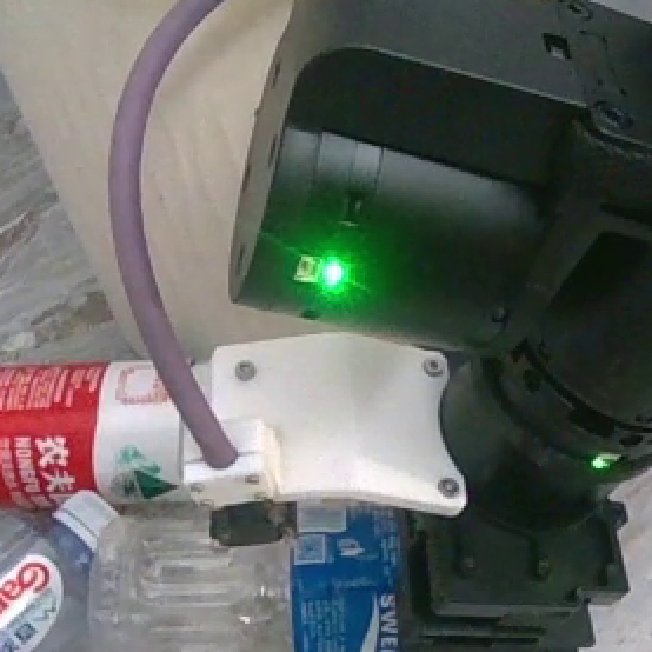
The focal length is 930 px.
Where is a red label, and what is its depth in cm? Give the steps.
Pixel: (31, 413)
Opposite edges: (38, 366), (38, 509)
Span in the image = 509 - 366 = 143 px
True span ≈ 6.1 cm
Distance from the camera = focal length · true span / span in the image = 930 · 6.1 / 143 = 39.7 cm
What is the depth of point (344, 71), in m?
0.155
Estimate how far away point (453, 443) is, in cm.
25.0
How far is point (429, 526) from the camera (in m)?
0.254
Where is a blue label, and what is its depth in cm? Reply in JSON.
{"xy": [347, 561], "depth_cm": 33.5}
